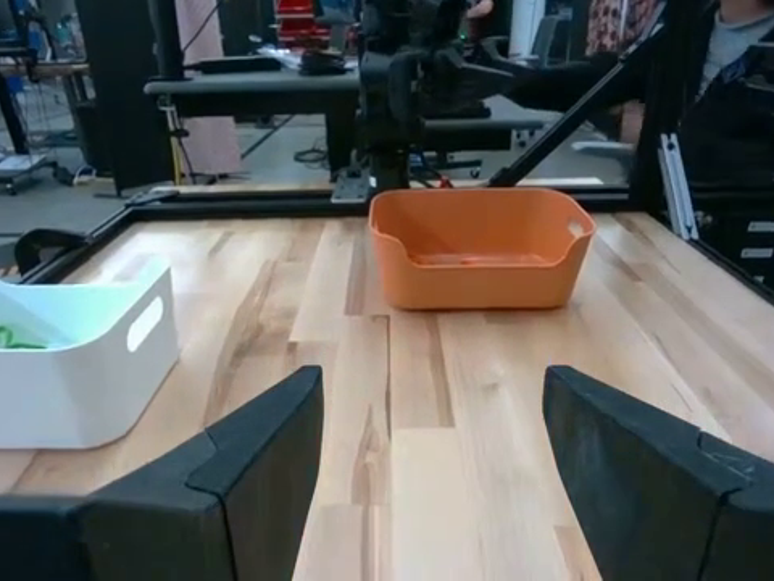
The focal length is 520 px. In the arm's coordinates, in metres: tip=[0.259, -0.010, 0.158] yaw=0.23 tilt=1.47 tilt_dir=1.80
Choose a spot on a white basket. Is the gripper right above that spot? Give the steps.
White basket: at (58, 396)
Going straight down, the gripper lands: below the picture
Error right in the picture ~ -0.209 m
Error up in the picture ~ 0.163 m
Picture right, in the arm's axes = (cos(yaw), sin(yaw)) = (cos(0.23), sin(0.23)) = (0.974, 0.228)
Picture up, in the arm's axes = (-sin(yaw), cos(yaw)) = (-0.228, 0.974)
Move = error right * picture right + error up * picture up = -0.209 * (0.974, 0.228) + 0.163 * (-0.228, 0.974) = (-0.241, 0.111) m
New position = tip + move = (0.259, -0.010) + (-0.241, 0.111) = (0.018, 0.101) m
Length of the move = sqrt((-0.241)**2 + 0.111**2) = 0.265 m
Lined up (within 0.02 m)? 0.265 >= 0.02, so no
